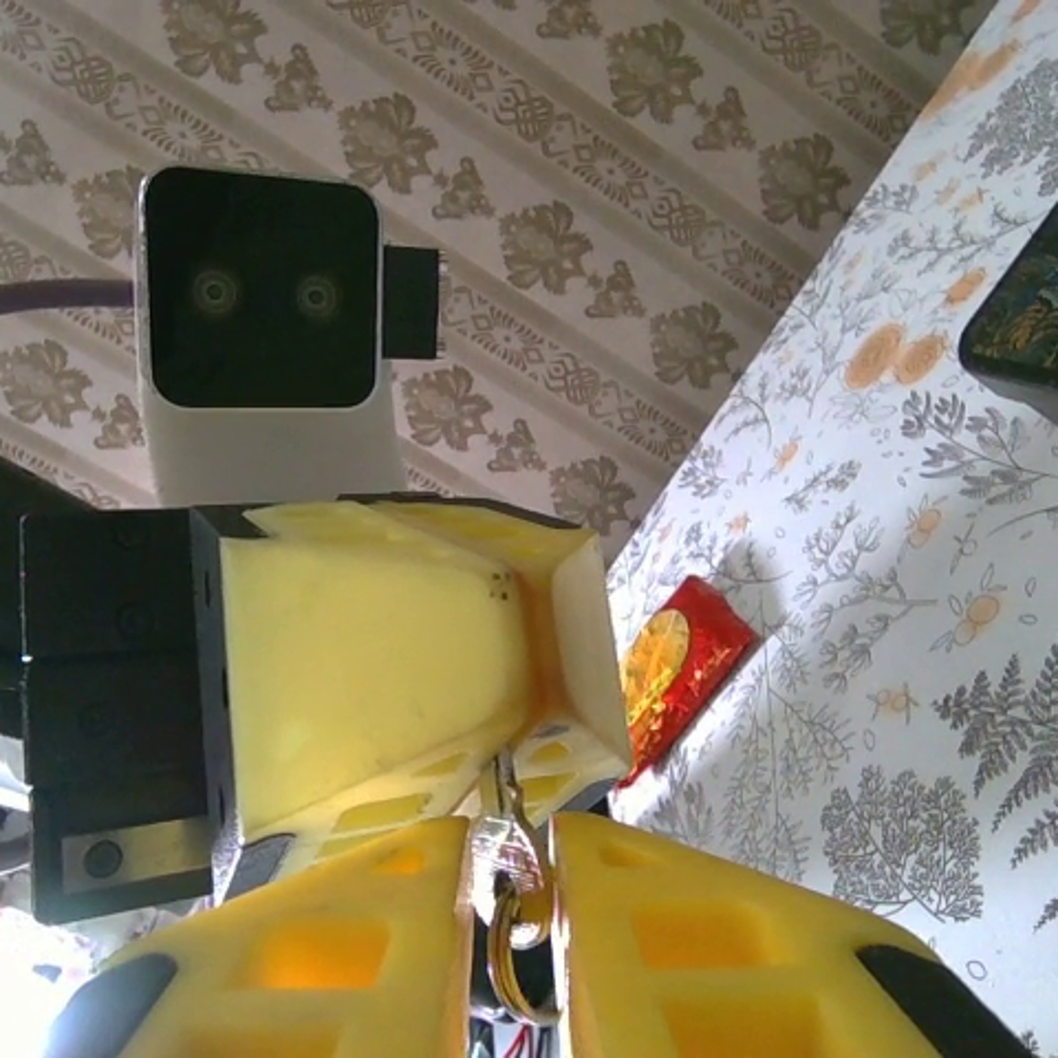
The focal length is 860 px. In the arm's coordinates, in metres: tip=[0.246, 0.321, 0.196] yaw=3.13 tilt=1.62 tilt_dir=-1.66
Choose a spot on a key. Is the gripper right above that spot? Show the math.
Key: pixel (503, 783)
Going straight down, the gripper lands at: (511, 856)
Offset right in the image ≈ 0.008 m
Offset up in the image ≈ -0.001 m
Image right, in the arm's axes = (cos(yaw), sin(yaw)) = (cos(3.13), sin(3.13)) = (-1.000, 0.012)
Image up, in the arm's axes = (-sin(yaw), cos(yaw)) = (-0.012, -1.000)
Move = offset right · image right + offset up · image up = 0.008 · (-1.000, 0.012) + (-0.001) · (-0.012, -1.000) = (-0.008, 0.001) m
Goal = tip + move = (0.246, 0.321) + (-0.008, 0.001) = (0.238, 0.322) m
Length of the move = √((-0.008)² + 0.001²) = 0.008 m
Lined up (within 0.02 m)? 0.008 < 0.02, so yes
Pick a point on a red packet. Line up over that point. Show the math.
Red packet: pixel (675, 662)
Going straight down, the gripper lands at: (511, 856)
Offset right in the image ≈ -0.073 m, ignoring height (the point only appears right of the landing spot because of the viewpoint)
Offset up in the image ≈ 0.313 m
Image right, in the arm's axes = (cos(yaw), sin(yaw)) = (cos(3.13), sin(3.13)) = (-1.000, 0.012)
Image up, in the arm's axes = (-sin(yaw), cos(yaw)) = (-0.012, -1.000)
Move = offset right · image right + offset up · image up = -0.073 · (-1.000, 0.012) + 0.313 · (-0.012, -1.000) = (0.069, -0.314) m
Goal = tip + move = (0.246, 0.321) + (0.069, -0.314) = (0.315, 0.007) m
Length of the move = √(0.069² + (-0.314)²) = 0.321 m
Lined up already (within 0.02 m)? 0.321 ≥ 0.02, so no
